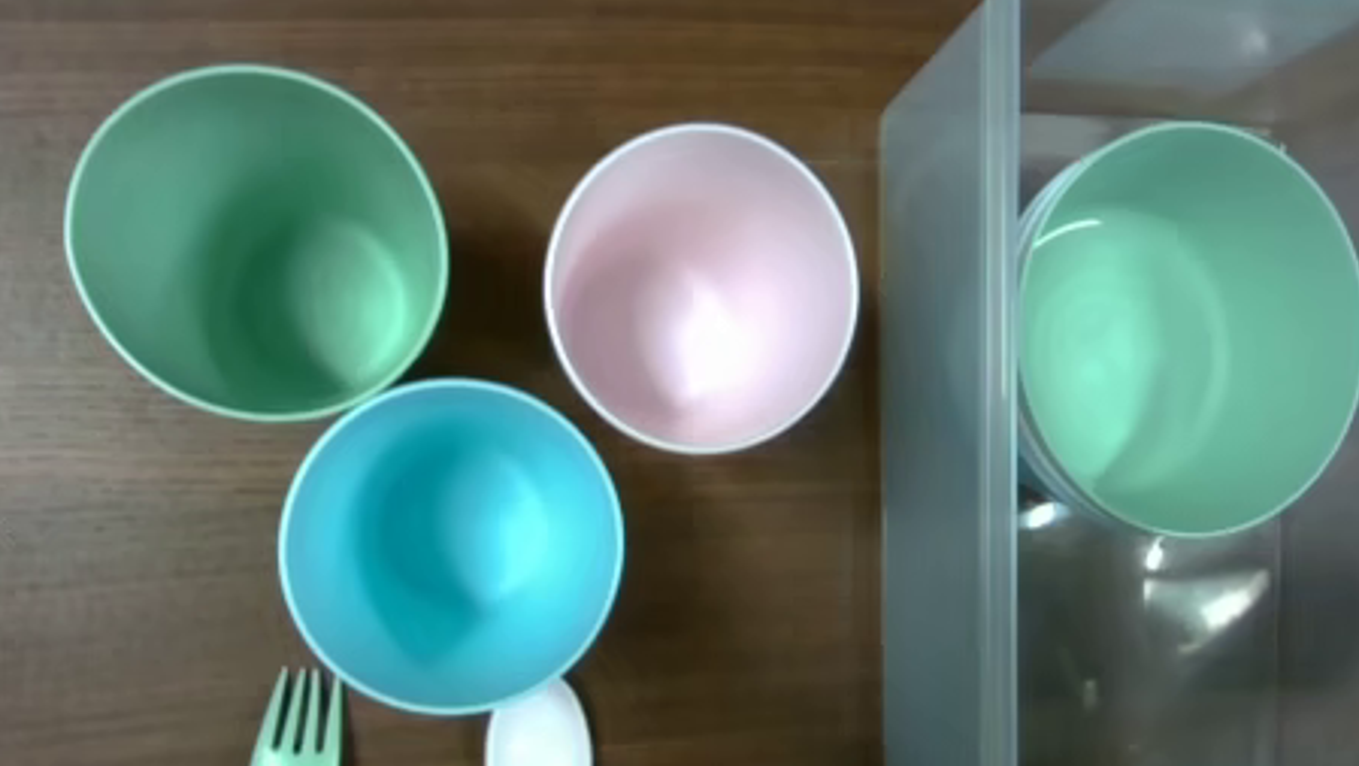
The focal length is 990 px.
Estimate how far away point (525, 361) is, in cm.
30.6
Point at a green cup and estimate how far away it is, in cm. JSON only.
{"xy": [1187, 277], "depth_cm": 32.9}
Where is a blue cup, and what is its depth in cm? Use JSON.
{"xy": [455, 528], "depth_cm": 30.0}
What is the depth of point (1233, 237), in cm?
31.3
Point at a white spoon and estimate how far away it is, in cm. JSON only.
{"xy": [534, 740], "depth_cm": 30.7}
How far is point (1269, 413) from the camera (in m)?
0.31
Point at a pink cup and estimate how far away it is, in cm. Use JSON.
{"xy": [703, 283], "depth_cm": 31.1}
